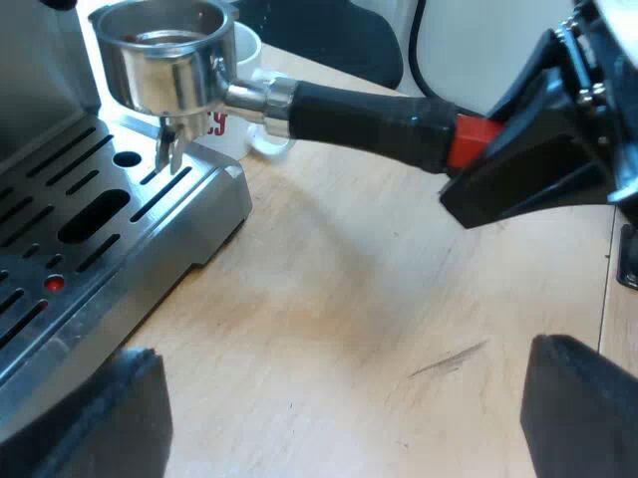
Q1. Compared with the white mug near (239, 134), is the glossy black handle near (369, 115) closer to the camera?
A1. Yes

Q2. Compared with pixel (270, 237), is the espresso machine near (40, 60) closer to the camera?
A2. Yes

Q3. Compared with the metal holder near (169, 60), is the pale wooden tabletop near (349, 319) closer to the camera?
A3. No

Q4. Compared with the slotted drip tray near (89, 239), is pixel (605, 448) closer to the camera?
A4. Yes

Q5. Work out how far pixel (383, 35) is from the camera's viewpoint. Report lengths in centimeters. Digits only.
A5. 115.2

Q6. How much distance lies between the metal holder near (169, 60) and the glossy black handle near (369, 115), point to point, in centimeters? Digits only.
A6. 8.8

